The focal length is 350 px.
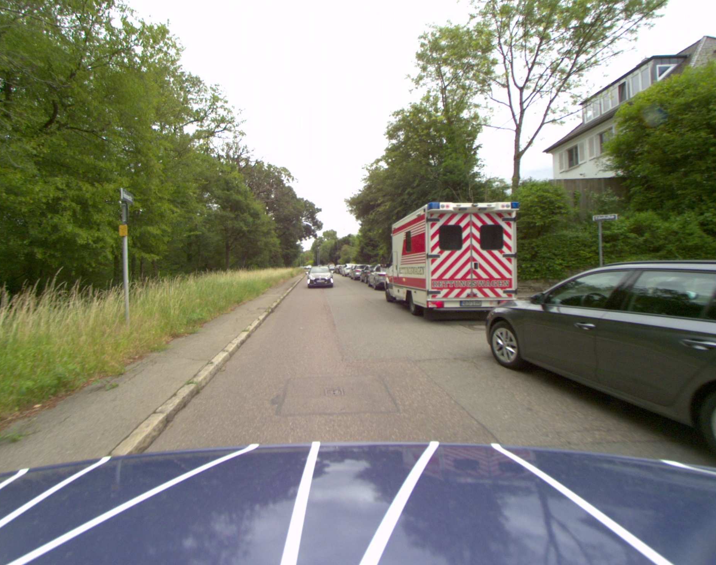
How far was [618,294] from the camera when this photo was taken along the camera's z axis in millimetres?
3718

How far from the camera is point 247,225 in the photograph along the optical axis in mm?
25749

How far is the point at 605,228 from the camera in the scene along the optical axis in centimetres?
1460

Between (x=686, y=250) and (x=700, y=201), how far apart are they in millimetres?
2147

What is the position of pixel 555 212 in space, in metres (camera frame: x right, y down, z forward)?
(7.56, -2.75, 14.54)

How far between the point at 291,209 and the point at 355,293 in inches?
1873

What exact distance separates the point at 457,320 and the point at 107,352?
7.32 meters

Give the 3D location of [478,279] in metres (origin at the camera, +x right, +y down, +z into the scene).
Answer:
(2.77, -0.09, 8.70)

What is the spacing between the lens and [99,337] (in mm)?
5027

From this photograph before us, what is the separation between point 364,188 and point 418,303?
19942 millimetres

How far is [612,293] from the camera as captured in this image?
144 inches

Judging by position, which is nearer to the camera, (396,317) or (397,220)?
(396,317)

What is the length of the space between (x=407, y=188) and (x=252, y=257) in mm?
19956

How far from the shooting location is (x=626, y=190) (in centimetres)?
1662

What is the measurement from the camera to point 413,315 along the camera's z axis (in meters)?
10.2

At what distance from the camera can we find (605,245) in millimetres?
14348

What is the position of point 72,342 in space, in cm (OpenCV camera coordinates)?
(-420, 89, 470)

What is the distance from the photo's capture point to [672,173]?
1494 centimetres

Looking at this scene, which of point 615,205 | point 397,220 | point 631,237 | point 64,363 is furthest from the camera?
point 397,220

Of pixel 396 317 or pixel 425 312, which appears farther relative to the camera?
pixel 396 317

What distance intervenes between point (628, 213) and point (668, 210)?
1.12m

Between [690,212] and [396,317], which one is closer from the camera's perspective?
[396,317]

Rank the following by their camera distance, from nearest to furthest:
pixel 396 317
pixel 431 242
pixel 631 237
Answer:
pixel 431 242 → pixel 396 317 → pixel 631 237
